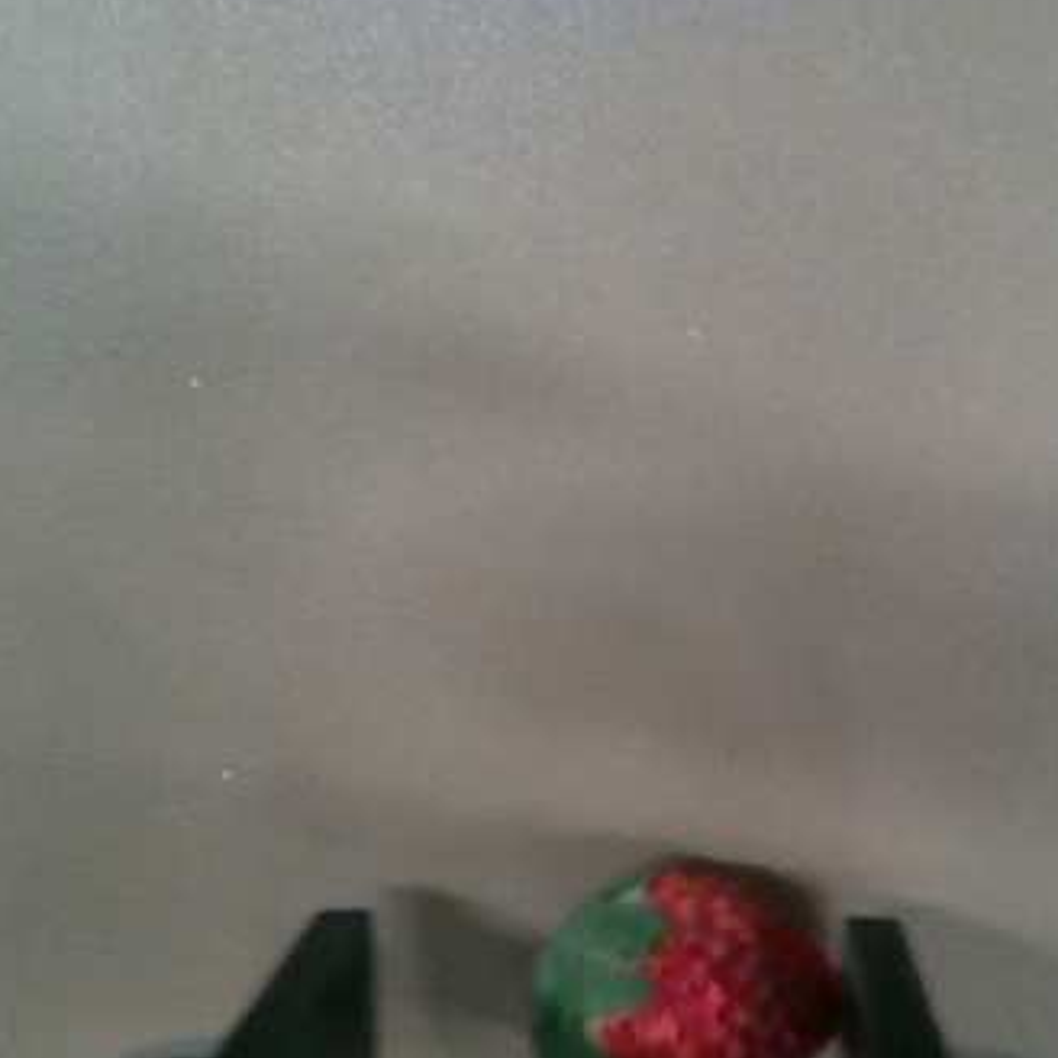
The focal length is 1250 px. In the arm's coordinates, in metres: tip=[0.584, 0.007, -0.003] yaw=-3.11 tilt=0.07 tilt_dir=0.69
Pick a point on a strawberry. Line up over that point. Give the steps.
Strawberry: at (691, 998)
Spot straight below the gripper: (613, 975)
Offset right in the picture: about 0.011 m
Offset up in the picture: about 0.011 m
Picture right, in the arm's axes = (cos(yaw), sin(yaw)) = (cos(-3.11), sin(-3.11)) = (-1.000, -0.032)
Picture up, in the arm's axes = (-sin(yaw), cos(yaw)) = (0.032, -1.000)
Move = offset right * picture right + offset up * picture up = 0.011 * (-1.000, -0.032) + 0.011 * (0.032, -1.000) = (-0.011, -0.011) m
Target = tip + move = (0.584, 0.007) + (-0.011, -0.011) = (0.573, -0.004) m
Length of the move = sqrt((-0.011)^2 + (-0.011)^2) = 0.016 m
Lined up before moving (within 0.02 m)? 0.016 < 0.02, so yes
